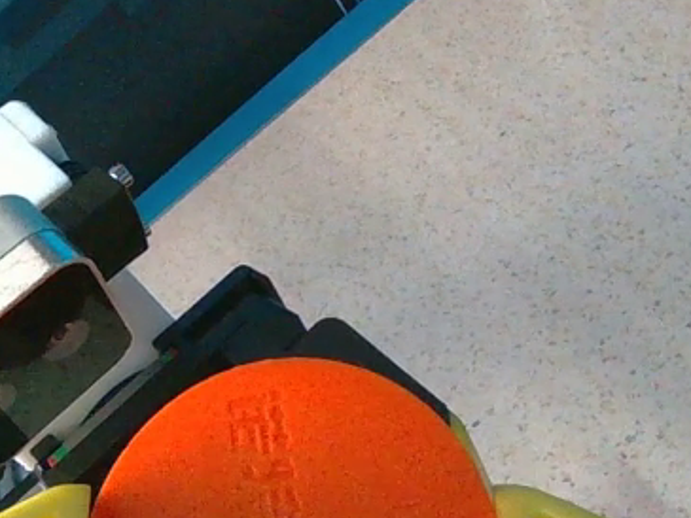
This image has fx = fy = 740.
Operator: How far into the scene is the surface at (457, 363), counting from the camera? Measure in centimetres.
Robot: 47.8
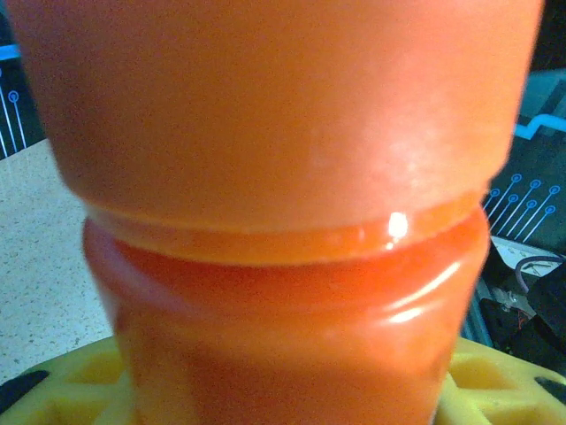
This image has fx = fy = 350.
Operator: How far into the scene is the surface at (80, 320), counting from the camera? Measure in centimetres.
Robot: 34.9
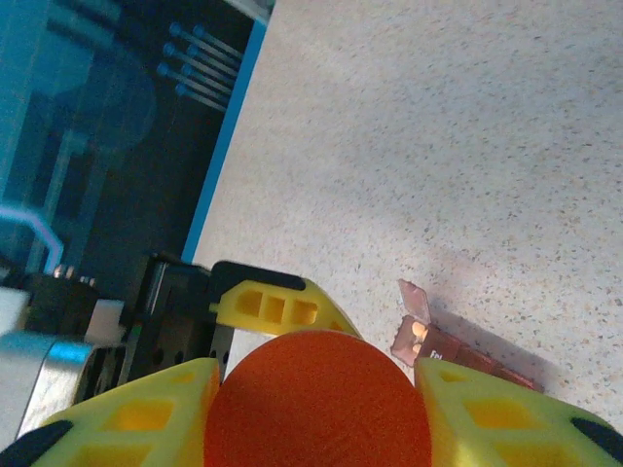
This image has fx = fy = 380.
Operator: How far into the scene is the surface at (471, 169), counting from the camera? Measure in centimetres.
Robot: 33.7
